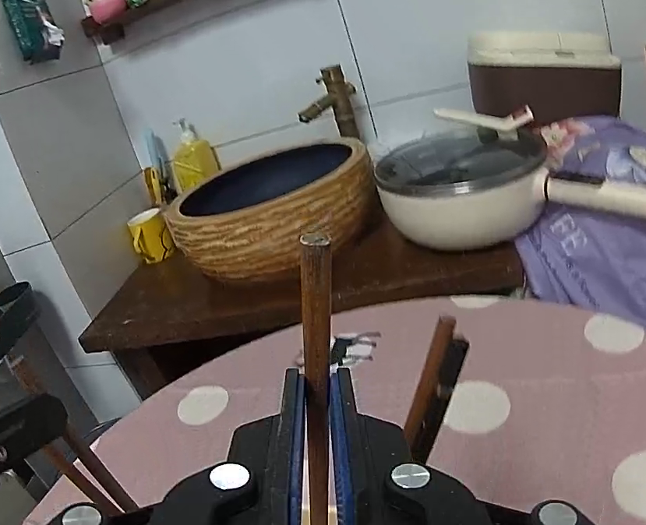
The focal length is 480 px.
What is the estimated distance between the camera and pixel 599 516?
290 millimetres

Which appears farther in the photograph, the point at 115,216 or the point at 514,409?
the point at 115,216

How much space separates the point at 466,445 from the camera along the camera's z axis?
405 mm

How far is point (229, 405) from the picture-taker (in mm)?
553

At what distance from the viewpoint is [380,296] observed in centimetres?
69.5

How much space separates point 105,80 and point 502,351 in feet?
3.521

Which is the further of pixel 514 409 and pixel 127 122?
pixel 127 122

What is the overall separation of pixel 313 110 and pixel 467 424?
685 mm

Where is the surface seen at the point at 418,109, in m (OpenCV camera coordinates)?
(0.214, -0.342, 1.021)

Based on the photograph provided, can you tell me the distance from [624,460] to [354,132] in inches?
32.03

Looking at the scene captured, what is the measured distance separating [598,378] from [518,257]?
280 mm

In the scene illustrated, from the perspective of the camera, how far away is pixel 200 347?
0.958m

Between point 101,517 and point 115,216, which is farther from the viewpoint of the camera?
point 115,216

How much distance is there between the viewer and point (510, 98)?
763 mm

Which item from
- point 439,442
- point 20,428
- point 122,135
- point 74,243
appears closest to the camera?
point 20,428

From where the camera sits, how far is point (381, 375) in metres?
0.527

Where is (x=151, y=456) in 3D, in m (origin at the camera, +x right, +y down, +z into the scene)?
(-0.198, 0.226, 0.501)

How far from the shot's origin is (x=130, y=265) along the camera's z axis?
104.8 cm

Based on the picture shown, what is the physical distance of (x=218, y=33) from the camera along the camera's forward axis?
3.231 feet

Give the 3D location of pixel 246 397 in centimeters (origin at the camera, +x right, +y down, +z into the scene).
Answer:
(-9.1, 16.3, 55.6)

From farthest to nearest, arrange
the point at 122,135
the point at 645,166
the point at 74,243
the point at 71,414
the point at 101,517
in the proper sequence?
the point at 122,135, the point at 71,414, the point at 74,243, the point at 645,166, the point at 101,517

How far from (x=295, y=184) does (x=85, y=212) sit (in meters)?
0.456

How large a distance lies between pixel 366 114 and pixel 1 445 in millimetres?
1018
